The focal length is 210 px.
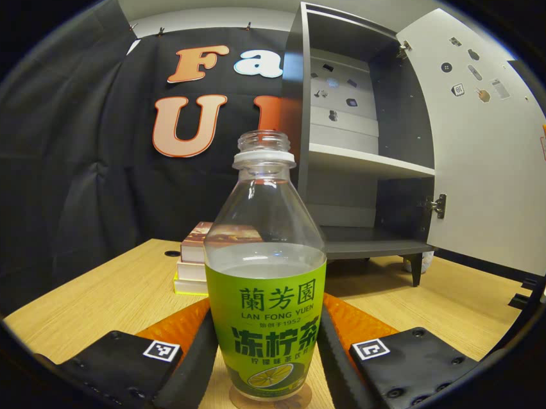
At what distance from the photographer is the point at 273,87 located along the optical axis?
0.715 metres

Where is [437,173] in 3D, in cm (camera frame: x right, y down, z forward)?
(39.3, -8.2, 36.8)

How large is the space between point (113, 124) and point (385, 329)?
1.020 metres

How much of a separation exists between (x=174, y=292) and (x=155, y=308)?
75mm

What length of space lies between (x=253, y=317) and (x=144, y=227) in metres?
0.839

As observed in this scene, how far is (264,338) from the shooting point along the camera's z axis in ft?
0.270

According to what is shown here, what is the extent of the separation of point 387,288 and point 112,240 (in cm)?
100.6

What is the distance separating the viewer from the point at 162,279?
0.395 m

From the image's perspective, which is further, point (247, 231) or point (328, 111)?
point (328, 111)

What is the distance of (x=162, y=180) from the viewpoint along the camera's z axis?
709 mm

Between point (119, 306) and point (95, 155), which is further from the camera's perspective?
point (95, 155)

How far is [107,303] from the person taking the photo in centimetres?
23.9

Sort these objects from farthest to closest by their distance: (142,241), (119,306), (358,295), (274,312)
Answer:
(142,241) > (358,295) > (119,306) > (274,312)

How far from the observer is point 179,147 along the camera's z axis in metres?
0.693

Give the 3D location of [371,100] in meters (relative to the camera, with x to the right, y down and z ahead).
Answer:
(0.387, -0.452, 0.633)

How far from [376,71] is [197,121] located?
767mm

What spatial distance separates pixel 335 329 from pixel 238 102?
0.827m

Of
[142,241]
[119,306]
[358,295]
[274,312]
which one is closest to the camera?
[274,312]

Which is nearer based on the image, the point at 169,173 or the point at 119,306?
the point at 119,306

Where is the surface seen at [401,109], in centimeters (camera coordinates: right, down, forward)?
(41.2, -33.9, 49.3)

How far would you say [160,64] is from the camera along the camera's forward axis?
64.2 cm

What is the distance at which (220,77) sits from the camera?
0.689 m

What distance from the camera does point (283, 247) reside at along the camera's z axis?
0.091m
